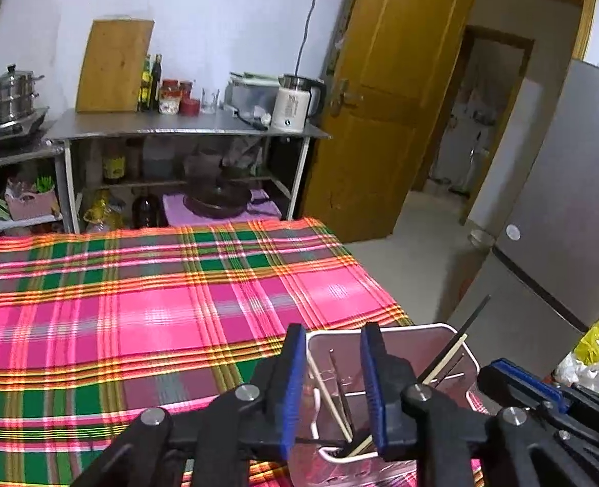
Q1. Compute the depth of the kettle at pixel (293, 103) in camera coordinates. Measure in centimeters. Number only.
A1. 118.9

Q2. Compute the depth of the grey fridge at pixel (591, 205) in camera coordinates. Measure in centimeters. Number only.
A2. 63.3

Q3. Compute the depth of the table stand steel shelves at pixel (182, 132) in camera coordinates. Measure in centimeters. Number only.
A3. 103.5

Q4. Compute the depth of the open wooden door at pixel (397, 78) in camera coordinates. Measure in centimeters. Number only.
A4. 143.7

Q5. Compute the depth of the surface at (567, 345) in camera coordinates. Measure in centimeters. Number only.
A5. 71.5

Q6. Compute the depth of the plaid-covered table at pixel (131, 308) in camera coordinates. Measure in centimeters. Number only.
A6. 36.7

